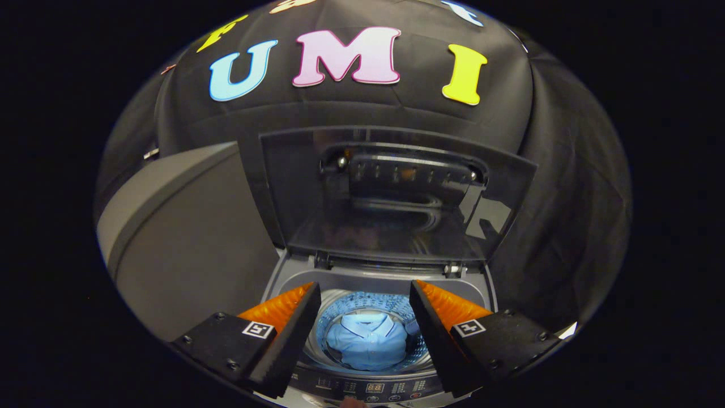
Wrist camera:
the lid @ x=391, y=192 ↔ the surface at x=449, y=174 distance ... 8 cm.
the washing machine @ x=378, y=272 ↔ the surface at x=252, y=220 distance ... 23 cm.
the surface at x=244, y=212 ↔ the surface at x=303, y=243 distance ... 12 cm.
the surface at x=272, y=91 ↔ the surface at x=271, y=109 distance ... 8 cm.
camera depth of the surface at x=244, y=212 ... 23 cm.
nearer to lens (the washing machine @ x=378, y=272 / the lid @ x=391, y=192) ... The lid.
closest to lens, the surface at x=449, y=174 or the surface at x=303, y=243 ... The surface at x=449, y=174.
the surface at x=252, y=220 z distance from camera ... 25 cm.
